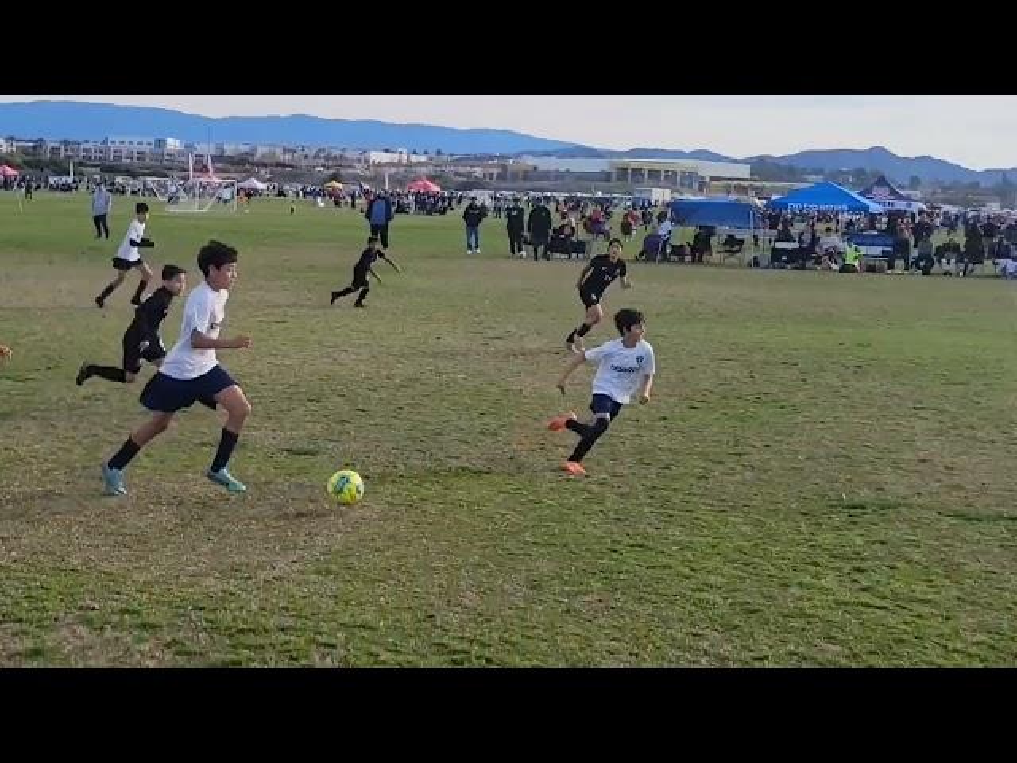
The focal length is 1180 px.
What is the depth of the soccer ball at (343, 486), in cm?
760.9
